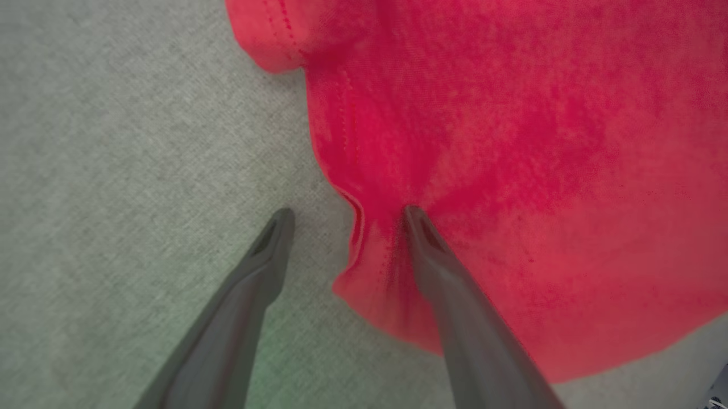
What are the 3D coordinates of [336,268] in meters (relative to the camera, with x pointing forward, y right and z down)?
(0.099, -0.009, 0.025)

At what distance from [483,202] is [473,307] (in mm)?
49

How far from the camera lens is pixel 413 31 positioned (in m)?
0.105

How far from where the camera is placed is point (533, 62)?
4.37 inches

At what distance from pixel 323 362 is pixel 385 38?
11.9 centimetres

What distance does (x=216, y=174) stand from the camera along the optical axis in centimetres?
9.9

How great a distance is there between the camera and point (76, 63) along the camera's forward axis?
0.102 meters

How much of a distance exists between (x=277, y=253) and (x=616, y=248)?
12.5 centimetres

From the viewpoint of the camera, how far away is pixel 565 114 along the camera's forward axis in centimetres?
11.0

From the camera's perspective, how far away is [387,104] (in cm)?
10.3

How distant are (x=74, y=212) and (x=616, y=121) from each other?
0.211 meters

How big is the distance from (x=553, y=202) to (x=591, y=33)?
0.247 ft

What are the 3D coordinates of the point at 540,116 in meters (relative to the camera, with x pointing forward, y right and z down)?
(0.109, 0.071, -0.032)

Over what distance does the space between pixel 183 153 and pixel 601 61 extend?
0.171 m

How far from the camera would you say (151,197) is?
9.7 centimetres

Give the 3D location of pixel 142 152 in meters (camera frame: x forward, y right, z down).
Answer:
(0.098, -0.079, -0.016)

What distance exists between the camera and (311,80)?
10.2cm

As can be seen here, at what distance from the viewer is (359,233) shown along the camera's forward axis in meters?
0.096
